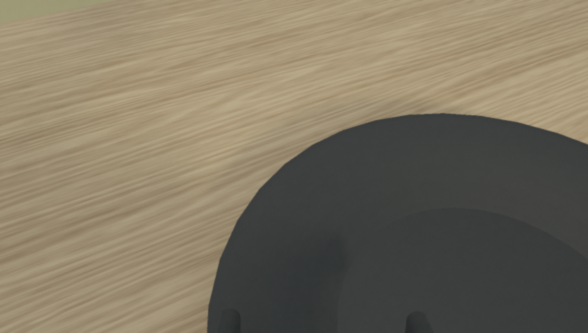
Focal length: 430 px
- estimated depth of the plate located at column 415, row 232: 16.2 centimetres.
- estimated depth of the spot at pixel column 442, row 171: 17.6 centimetres.
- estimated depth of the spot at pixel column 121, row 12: 28.8 centimetres.
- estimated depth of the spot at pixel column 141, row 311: 14.4 centimetres.
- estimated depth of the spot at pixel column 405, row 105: 22.3 centimetres.
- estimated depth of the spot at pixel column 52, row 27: 27.3 centimetres.
